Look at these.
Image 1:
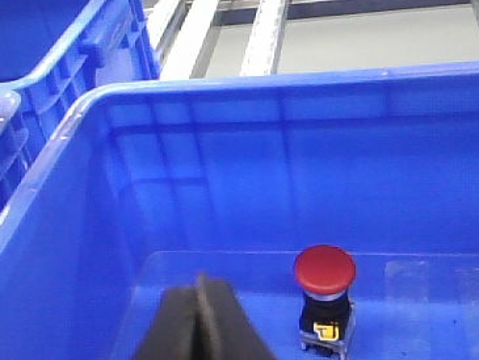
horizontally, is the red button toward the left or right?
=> right
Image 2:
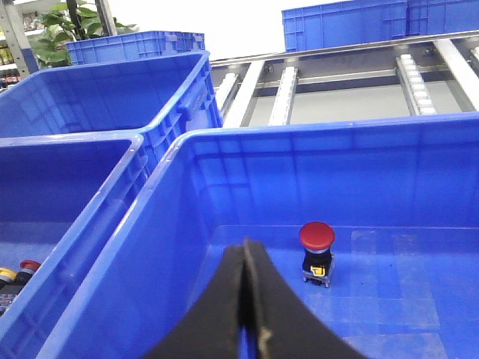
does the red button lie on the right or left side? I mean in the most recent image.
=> right
